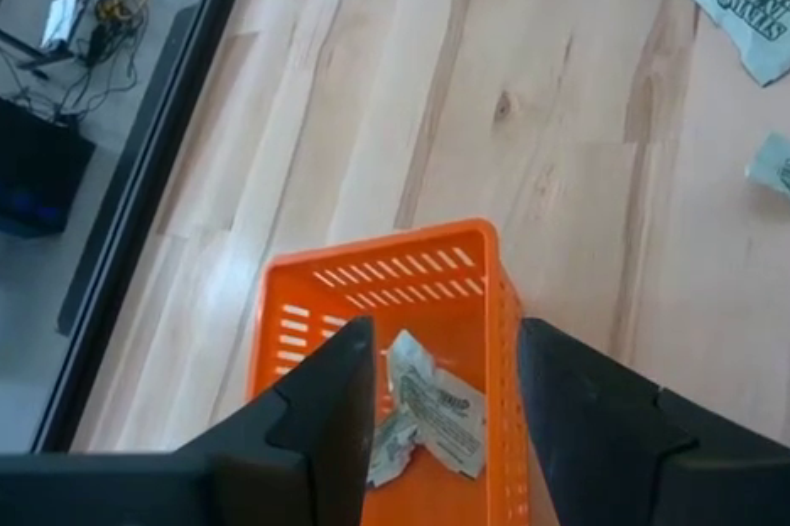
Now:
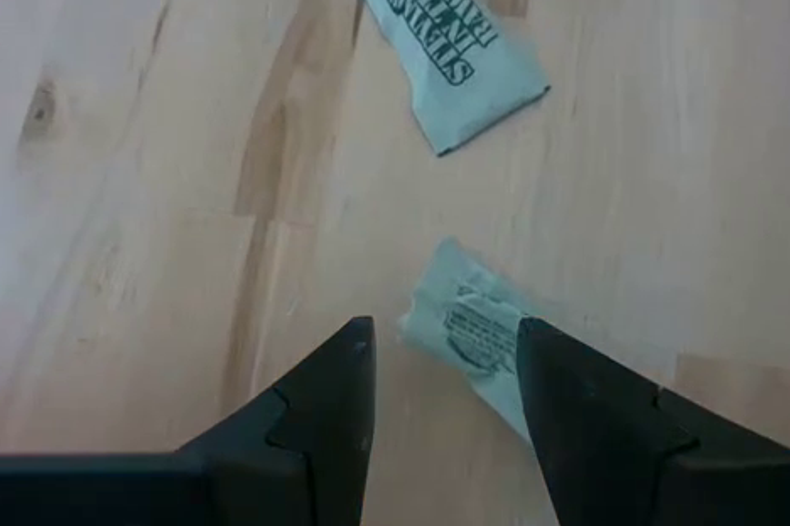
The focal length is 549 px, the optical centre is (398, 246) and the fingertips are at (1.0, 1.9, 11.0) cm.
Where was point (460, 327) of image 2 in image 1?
[789, 178]
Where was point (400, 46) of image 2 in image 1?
[729, 27]
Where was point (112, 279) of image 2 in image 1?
[551, 185]
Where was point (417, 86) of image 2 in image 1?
[744, 48]
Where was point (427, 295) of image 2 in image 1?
[764, 161]
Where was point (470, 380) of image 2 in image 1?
out of view
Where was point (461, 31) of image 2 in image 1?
[775, 6]
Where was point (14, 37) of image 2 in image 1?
[484, 73]
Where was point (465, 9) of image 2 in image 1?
out of view
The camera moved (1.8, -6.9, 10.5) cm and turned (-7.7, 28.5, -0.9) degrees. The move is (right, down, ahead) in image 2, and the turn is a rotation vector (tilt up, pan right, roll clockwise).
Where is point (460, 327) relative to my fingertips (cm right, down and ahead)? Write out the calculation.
Same point in image 1: (789, 178)
Lens distortion: small
Without the rotation = (789, 178) rotated by (7.7, -28.5, 0.9) degrees = (470, 123)
Shift in y = 123 - 327 = -204 px
Pixels from centre = 123 - 246 = -123 px
Depth = (focal length * move down - pixels from centre * move ahead) / shift = (549 * (-6.9) - (-123) * 10.5) / (-204) = (-3788.1 - (-1291.5)) / (-204) = -2496.6 / (-204) = 12.2 cm
Right of the camera = (x - centre x) * depth / focal length = (460 - 398) * 12.2 / 549 = 1.4 cm
Down from the camera = (y - centre y) * depth / focal length = (327 - 246) * 12.2 / 549 = 1.8 cm
Offset = (right, down, depth) - fingertips = (1.4, 1.8, 12.2) - (1.0, 1.9, 11.0) = (0.4, -0.1, 1.2) cm
If I closed now, would that point be between the fingertips? maybe
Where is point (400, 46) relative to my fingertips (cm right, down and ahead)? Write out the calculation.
Same point in image 1: (729, 27)
Lens distortion: small
Without the rotation = (729, 27) rotated by (7.7, -28.5, 0.9) degrees = (435, -21)
Shift in y = -21 - 46 = -67 px
Pixels from centre = -21 - 246 = -267 px
Depth = (focal length * move down - pixels from centre * move ahead) / shift = (549 * (-6.9) - (-267) * 10.5) / (-67) = (-3788.1 - (-2803.5)) / (-67) = -984.6 / (-67) = 14.7 cm
Right of the camera = (x - centre x) * depth / focal length = (400 - 398) * 14.7 / 549 = 0.1 cm
Down from the camera = (y - centre y) * depth / focal length = (46 - 246) * 14.7 / 549 = -5.4 cm
Offset = (right, down, depth) - fingertips = (0.1, -5.4, 14.7) - (1.0, 1.9, 11.0) = (-0.9, -7.3, 3.7) cm
If I closed now, would that point be between the fingertips? no
